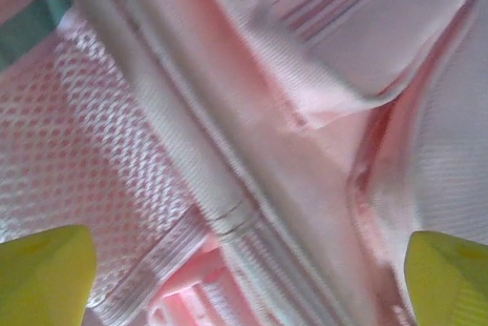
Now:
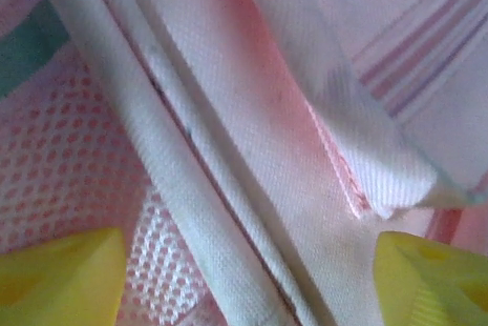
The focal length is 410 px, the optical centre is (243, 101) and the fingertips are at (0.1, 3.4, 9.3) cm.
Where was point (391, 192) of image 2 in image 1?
[310, 97]
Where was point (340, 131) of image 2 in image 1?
[264, 53]
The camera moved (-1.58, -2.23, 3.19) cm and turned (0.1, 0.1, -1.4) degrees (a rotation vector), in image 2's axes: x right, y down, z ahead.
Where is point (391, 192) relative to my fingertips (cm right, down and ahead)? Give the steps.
Same point in image 1: (310, 97)
Lens distortion: small
Corrected for the turn = (310, 97) rotated by (-0.1, -0.1, 1.4) degrees = (309, 99)
Disparity in y = 99 - 192 = -93 px
Pixels from centre = 99 - 101 = -2 px
Depth = (focal length * move down - pixels from centre * move ahead) / disparity = (410 * (-2.23) - (-2) * 3.19) / (-93) = (-914.3 - (-6.38)) / (-93) = -907.92 / (-93) = 9.8 cm
Right of the camera = (x - centre x) * depth / focal length = (391 - 243) * 9.8 / 410 = 3.5 cm
Down from the camera = (y - centre y) * depth / focal length = (192 - 101) * 9.8 / 410 = 2.2 cm
From the fingertips = (right, down, depth) - fingertips = (3.5, 2.2, 9.8) - (0.1, 3.4, 9.3) = (3.4, -1.2, 0.5) cm
Between the fingers? maybe
